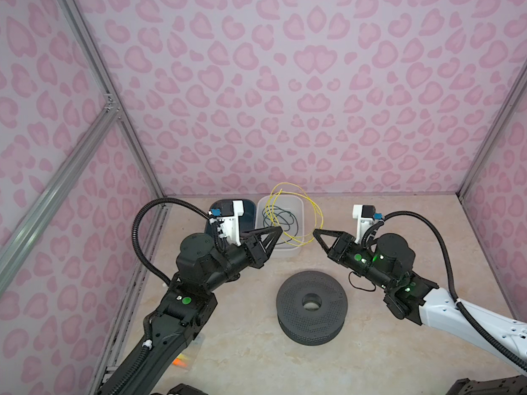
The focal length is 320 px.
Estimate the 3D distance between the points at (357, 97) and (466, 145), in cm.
43.8
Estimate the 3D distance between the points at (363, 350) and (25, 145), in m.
0.934
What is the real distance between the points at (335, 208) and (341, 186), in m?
0.103
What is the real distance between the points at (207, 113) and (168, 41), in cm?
22.1
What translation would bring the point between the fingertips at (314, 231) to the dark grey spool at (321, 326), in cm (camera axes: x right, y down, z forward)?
2.5, 25.3, 9.4
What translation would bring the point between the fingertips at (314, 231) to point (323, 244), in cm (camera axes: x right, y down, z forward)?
1.8, 2.9, -2.7
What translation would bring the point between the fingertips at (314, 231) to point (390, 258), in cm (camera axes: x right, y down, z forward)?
12.7, 4.4, -16.6
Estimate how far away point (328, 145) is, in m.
1.099
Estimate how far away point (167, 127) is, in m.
1.037
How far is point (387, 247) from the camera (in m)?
0.582
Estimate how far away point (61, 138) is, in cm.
76.3
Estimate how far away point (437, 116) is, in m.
1.023
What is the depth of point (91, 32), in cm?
81.6
